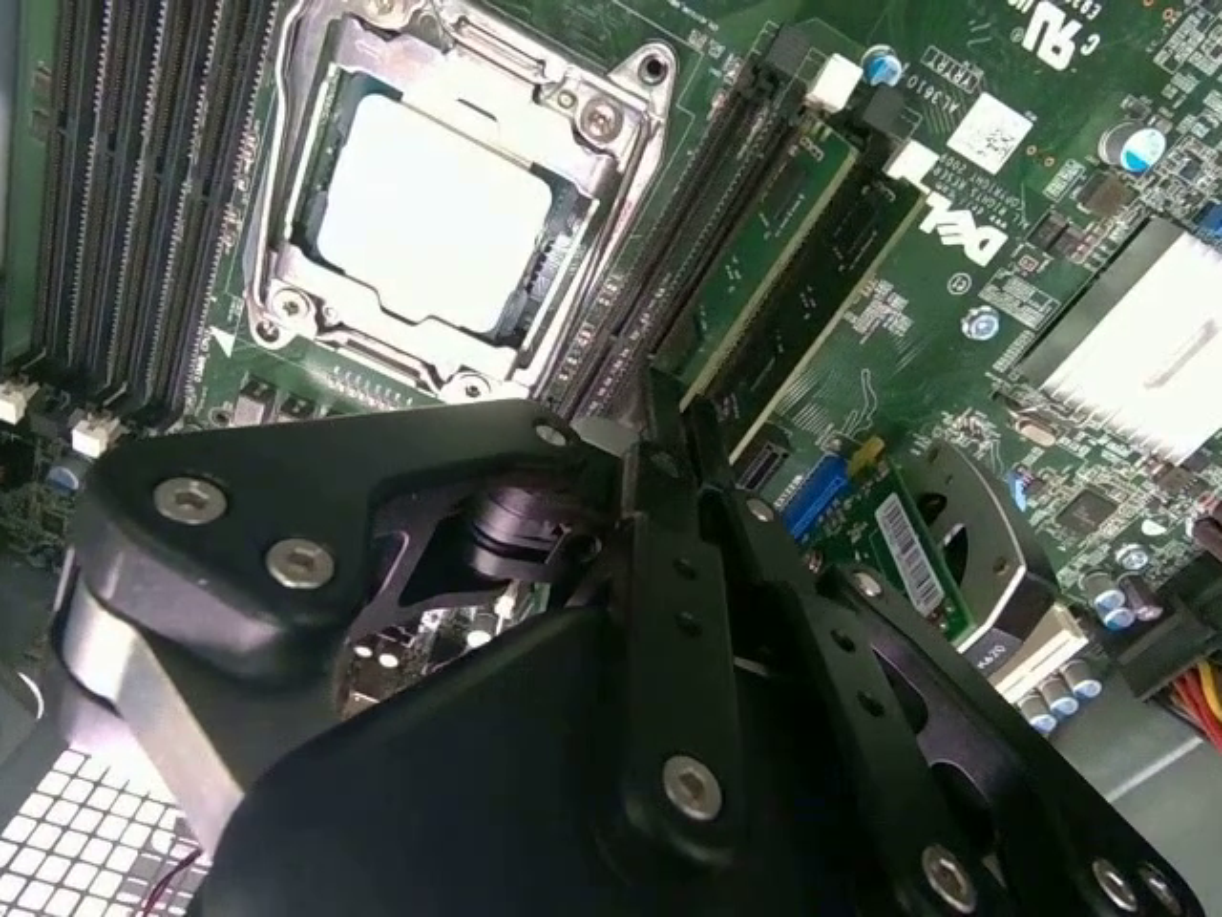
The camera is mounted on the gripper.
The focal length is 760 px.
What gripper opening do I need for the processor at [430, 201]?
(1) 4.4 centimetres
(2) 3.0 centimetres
1
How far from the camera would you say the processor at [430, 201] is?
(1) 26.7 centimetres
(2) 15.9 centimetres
2
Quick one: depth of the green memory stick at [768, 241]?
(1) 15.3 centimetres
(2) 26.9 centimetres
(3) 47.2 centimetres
1
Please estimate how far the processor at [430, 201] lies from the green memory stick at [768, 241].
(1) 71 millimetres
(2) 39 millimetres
1
